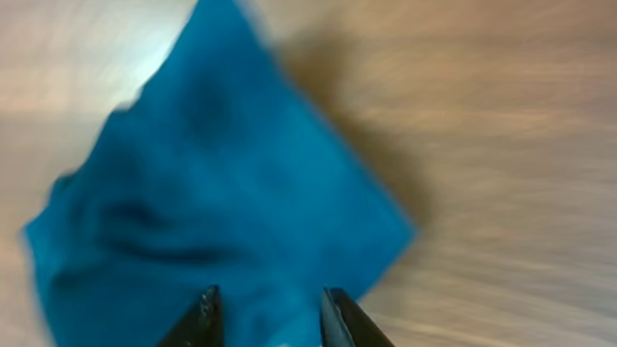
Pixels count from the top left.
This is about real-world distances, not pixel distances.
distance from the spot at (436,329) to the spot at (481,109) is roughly 13.4 centimeters
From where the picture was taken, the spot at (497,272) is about 23.3 centimeters away.
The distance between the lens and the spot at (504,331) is 23.2 centimeters.
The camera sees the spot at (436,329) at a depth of 24.2 centimeters.
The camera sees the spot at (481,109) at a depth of 23.5 centimeters.
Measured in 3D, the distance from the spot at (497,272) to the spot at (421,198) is 5.9 centimeters.
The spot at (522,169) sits 22.9 centimeters from the camera.
